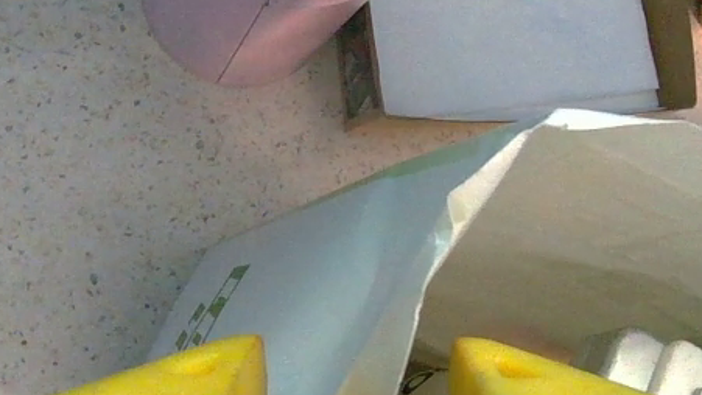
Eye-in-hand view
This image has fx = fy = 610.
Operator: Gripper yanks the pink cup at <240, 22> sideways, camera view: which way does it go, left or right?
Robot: Right
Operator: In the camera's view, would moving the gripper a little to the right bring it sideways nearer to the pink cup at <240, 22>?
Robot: No
